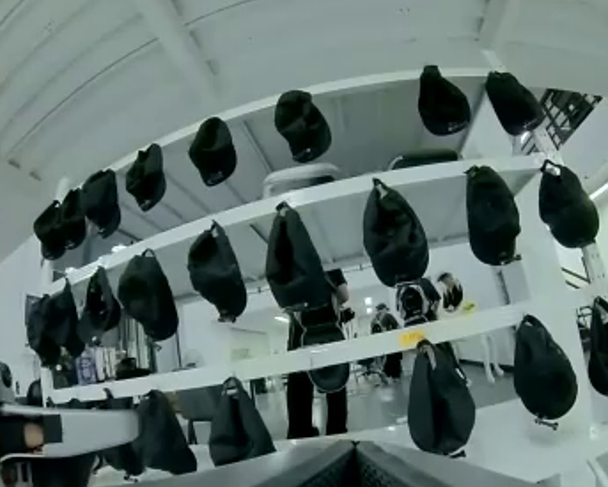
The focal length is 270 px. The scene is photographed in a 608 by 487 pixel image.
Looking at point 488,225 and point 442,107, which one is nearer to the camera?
point 488,225

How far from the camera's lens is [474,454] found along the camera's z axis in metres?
0.508

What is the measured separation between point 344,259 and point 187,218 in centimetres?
92.2

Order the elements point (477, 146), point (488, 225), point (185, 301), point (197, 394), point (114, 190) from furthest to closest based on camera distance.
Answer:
1. point (197, 394)
2. point (185, 301)
3. point (477, 146)
4. point (114, 190)
5. point (488, 225)

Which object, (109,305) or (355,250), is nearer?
(109,305)

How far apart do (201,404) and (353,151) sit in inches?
77.38

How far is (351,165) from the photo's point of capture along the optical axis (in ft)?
4.255

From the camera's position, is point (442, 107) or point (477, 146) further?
point (477, 146)

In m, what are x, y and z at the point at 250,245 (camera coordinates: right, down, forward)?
(-0.184, 0.004, 0.956)

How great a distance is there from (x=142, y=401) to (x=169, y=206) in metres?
1.057

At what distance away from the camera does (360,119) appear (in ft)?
3.416

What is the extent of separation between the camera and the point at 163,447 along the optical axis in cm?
52.4

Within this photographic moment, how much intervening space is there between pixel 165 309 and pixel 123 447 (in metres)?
0.434

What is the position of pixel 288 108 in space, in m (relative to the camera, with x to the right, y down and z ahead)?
(-0.054, -0.399, 0.804)

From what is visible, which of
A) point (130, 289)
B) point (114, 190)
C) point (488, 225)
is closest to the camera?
point (488, 225)

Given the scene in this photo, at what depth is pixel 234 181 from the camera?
4.348 ft

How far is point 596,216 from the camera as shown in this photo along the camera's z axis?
0.479 m

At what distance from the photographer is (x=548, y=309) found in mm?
481

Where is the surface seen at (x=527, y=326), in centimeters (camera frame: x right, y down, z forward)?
(49.6, 16.3, 45.5)

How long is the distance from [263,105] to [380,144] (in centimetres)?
52.7

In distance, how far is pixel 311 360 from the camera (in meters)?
0.586

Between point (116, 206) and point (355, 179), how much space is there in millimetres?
858

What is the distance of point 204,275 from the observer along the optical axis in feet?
2.115
